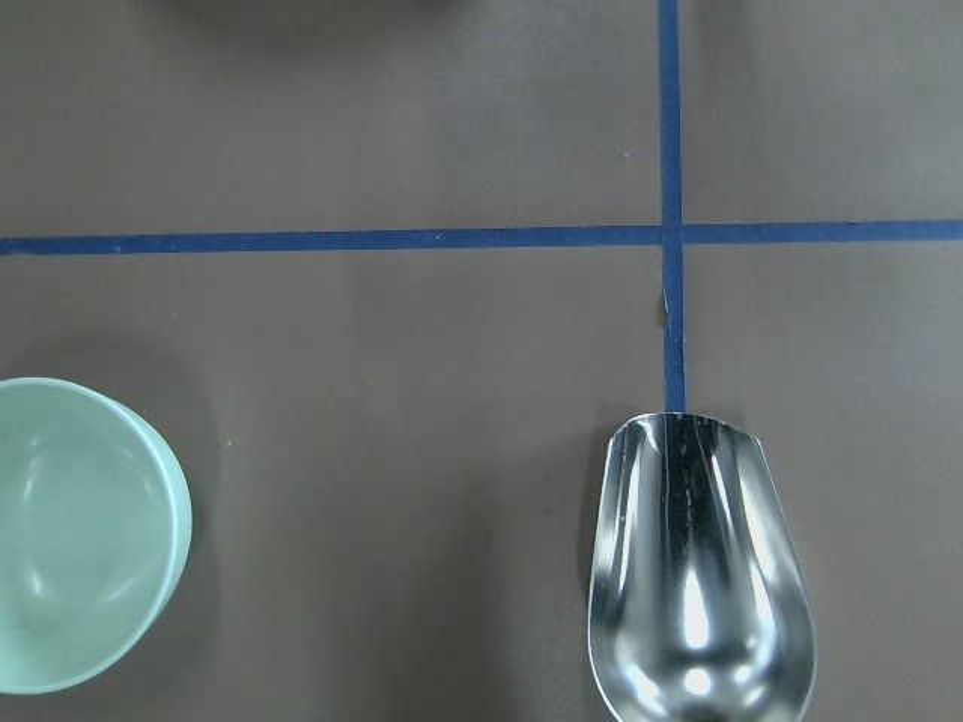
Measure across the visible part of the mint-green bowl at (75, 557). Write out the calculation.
Actual size: about 12.5 cm
Opposite edges: (96, 393), (96, 676)
Size in pixels = 676 - 393 = 283 px
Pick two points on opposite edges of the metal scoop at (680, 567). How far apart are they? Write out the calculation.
Actual size: about 9.3 cm
Opposite edges: (592, 567), (798, 567)
Size in pixels = 798 - 592 = 206 px
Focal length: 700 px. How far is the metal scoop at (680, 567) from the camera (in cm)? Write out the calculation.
Depth = focal length * actual size / size in pixels = 700 * 9.3 / 206 = 31.6 cm
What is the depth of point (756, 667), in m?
0.31
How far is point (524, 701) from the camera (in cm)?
33.7
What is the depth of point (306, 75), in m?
0.37
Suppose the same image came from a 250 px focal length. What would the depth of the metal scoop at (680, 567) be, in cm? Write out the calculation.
Depth = focal length * actual size / size in pixels = 250 * 9.3 / 206 = 11.3 cm
